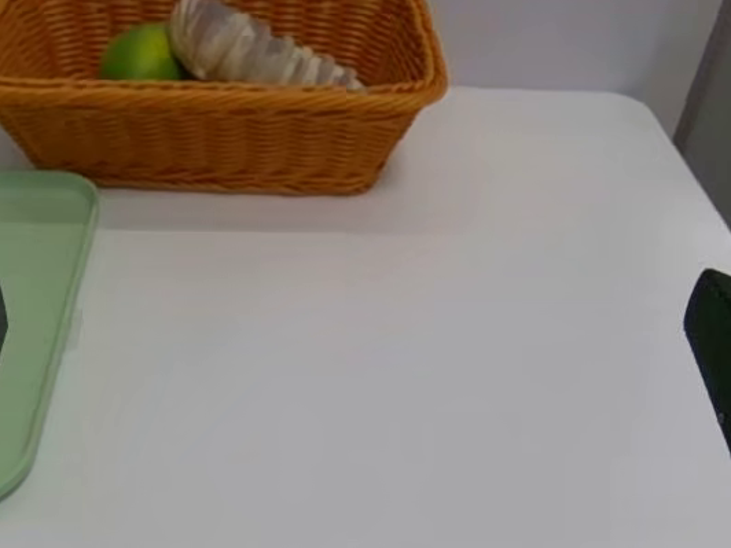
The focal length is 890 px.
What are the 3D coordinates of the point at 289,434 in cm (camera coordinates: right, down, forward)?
(-3.6, 7.5, 41.2)

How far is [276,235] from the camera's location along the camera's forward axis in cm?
53.6

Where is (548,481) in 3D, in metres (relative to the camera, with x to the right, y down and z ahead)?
(0.082, 0.094, 0.408)

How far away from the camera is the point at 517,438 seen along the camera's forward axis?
1.396 feet

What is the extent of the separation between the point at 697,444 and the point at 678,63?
0.40m

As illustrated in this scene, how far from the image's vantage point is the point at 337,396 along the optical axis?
43.4 centimetres

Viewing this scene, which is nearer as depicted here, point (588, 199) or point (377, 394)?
point (377, 394)

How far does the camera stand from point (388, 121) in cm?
53.3

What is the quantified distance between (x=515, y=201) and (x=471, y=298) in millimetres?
108

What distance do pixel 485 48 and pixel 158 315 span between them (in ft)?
1.23

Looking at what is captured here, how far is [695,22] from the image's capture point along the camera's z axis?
72.3 cm

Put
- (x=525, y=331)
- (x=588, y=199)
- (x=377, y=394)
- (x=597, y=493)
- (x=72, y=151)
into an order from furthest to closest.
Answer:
(x=588, y=199) → (x=72, y=151) → (x=525, y=331) → (x=377, y=394) → (x=597, y=493)

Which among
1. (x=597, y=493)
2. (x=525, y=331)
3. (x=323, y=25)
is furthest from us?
(x=323, y=25)

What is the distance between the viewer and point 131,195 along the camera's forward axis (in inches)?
21.87

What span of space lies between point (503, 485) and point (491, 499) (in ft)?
0.03

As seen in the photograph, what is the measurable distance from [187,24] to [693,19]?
1.273ft

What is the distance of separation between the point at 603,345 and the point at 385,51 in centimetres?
28.4

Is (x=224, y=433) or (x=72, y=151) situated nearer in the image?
(x=224, y=433)

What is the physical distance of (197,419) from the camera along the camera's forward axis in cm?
41.3

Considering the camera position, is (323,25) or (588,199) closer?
(588,199)

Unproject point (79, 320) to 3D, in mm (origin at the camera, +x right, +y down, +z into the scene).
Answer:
(-152, 25, 458)

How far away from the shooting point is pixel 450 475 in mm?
403

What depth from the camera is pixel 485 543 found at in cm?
37.7
